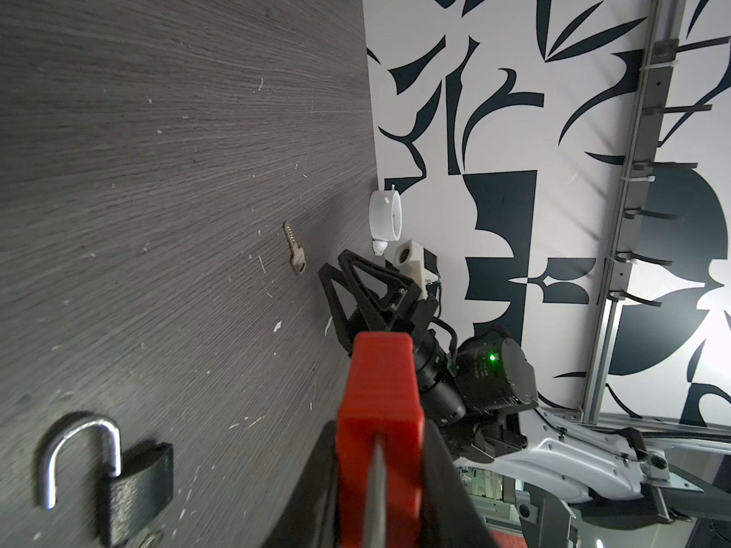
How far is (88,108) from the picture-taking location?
13.9cm

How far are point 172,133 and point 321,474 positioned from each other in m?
0.187

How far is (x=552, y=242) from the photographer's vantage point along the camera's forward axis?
0.602 meters

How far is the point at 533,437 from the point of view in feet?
1.159

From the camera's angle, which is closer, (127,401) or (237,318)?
(127,401)

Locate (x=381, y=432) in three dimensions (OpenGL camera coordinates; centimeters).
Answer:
(0.4, -3.4, -7.2)

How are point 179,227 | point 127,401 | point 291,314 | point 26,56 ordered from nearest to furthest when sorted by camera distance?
point 26,56 → point 127,401 → point 179,227 → point 291,314

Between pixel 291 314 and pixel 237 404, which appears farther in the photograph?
pixel 291 314

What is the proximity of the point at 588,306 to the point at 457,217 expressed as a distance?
0.322 meters

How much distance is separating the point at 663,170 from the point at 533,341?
384mm

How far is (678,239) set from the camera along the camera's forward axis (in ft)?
1.758

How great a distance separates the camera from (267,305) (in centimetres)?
26.8

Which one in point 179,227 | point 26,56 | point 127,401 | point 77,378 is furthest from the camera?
point 179,227

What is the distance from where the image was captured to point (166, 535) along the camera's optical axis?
186 mm

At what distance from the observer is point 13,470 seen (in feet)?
0.405

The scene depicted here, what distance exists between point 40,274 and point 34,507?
86mm

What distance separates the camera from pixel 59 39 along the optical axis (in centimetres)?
12.9

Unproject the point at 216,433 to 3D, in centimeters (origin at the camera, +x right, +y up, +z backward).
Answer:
(-10.1, -10.1, -21.9)

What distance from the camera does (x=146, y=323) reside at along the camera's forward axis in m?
0.169

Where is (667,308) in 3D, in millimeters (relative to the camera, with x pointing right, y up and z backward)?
(589, -64, -586)

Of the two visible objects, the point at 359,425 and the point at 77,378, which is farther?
the point at 77,378

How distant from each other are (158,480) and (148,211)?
13.0 centimetres

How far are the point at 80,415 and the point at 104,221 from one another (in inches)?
3.19
